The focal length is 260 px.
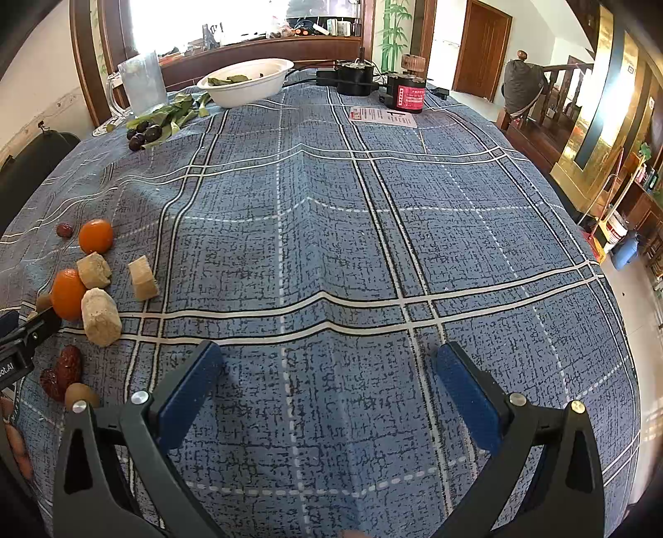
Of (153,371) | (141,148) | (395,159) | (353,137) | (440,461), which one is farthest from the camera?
(141,148)

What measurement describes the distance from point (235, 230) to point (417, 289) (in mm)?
114

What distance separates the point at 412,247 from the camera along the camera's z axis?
147 mm

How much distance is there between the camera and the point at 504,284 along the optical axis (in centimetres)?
13.0

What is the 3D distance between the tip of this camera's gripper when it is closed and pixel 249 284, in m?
0.053

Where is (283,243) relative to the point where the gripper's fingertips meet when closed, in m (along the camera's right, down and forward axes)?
(-0.027, -0.053, 0.017)

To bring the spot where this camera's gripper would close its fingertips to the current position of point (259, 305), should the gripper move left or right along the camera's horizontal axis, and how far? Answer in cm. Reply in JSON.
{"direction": "left", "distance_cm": 3.6}

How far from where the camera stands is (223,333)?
0.113m

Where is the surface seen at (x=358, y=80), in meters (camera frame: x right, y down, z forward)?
(0.047, -0.300, 0.314)

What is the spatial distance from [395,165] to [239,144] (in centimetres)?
15.6

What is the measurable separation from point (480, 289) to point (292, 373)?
113mm

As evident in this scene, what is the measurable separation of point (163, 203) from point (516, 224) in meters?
0.275

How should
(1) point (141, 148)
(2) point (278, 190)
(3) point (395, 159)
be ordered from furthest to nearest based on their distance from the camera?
(1) point (141, 148) → (3) point (395, 159) → (2) point (278, 190)

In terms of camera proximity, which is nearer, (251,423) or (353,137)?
(251,423)

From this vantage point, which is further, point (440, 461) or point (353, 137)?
point (353, 137)

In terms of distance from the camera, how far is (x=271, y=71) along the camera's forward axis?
307 mm

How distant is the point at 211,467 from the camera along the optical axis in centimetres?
7.6

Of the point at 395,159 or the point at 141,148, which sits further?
the point at 141,148

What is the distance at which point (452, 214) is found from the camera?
0.165m

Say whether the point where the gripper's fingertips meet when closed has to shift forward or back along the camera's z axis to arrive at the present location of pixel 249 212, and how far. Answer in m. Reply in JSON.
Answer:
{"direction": "forward", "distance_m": 0.035}

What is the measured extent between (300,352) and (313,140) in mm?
201

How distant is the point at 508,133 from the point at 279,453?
325.8 centimetres

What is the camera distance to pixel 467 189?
186 millimetres

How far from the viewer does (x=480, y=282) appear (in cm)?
13.2

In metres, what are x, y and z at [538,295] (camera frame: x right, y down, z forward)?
(0.134, 0.014, 0.122)

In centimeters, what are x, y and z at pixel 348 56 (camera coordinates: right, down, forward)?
(7.7, -85.3, 72.9)

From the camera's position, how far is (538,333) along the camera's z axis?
0.108 meters
